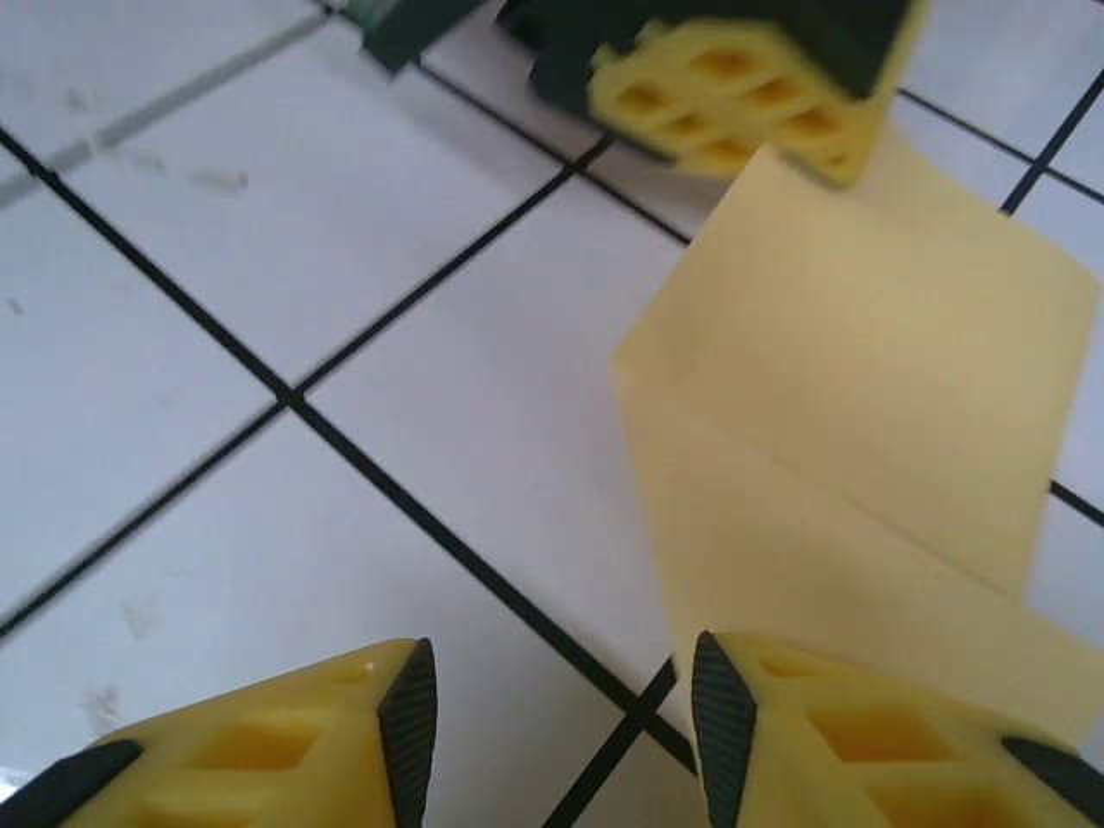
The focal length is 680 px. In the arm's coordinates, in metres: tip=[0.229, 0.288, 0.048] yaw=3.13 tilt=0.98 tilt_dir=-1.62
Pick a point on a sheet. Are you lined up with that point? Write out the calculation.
Sheet: pixel (861, 397)
Spot straight below the gripper: (552, 709)
Gap right in the image ≈ 0.067 m
Gap up in the image ≈ 0.061 m
Image right, in the arm's axes = (cos(yaw), sin(yaw)) = (cos(3.13), sin(3.13)) = (-1.000, 0.012)
Image up, in the arm's axes = (-sin(yaw), cos(yaw)) = (-0.012, -1.000)
Move = gap right × image right + gap up × image up = 0.067 × (-1.000, 0.012) + 0.061 × (-0.012, -1.000) = (-0.068, -0.060) m
New position = tip + move = (0.229, 0.288) + (-0.068, -0.060) = (0.161, 0.228) m
Length of the move = √((-0.068)² + (-0.060)²) = 0.091 m
Lined up (within 0.02 m)? 0.091 ≥ 0.02, so no
